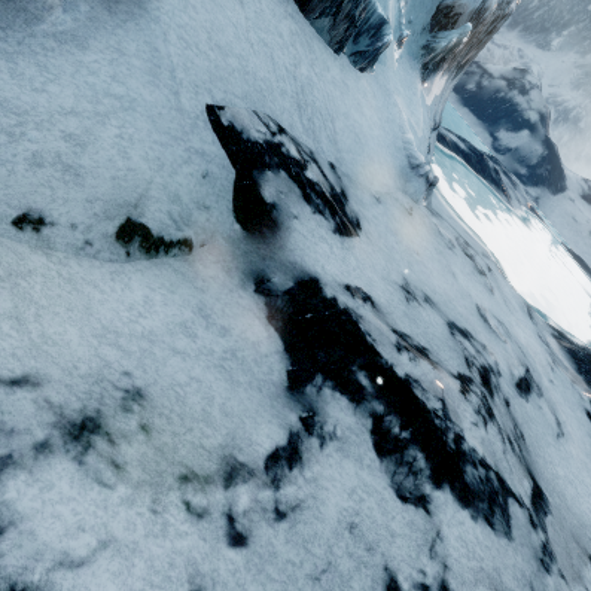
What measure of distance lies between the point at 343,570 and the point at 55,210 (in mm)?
3170

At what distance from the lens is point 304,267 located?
5.04 metres

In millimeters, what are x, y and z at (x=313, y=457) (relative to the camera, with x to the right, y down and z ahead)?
(149, 1193, 3746)

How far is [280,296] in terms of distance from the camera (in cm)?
460

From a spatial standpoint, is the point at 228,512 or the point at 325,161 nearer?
the point at 228,512

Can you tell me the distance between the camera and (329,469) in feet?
12.4

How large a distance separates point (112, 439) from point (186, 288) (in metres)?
1.45

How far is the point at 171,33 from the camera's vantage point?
475 centimetres

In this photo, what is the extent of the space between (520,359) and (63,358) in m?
7.88

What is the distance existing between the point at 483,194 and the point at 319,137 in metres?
17.4

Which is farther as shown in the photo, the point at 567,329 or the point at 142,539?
the point at 567,329

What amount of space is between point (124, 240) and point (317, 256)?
7.25ft

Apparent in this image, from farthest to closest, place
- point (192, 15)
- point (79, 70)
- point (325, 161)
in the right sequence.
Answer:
point (325, 161)
point (192, 15)
point (79, 70)

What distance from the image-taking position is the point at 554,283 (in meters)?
21.2

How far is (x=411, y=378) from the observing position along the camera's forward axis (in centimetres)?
484

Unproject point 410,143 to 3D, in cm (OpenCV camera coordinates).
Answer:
(268, -354, 1057)

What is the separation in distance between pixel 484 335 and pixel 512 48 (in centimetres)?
7893

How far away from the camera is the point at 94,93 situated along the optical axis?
3966mm

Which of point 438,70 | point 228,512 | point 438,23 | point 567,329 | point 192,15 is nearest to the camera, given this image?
point 228,512

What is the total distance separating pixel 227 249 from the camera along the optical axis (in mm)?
4558

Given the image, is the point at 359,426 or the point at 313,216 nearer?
the point at 359,426

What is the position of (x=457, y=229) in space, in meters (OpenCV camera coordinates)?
(4.40, -1.80, 12.46)

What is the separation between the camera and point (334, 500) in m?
3.63
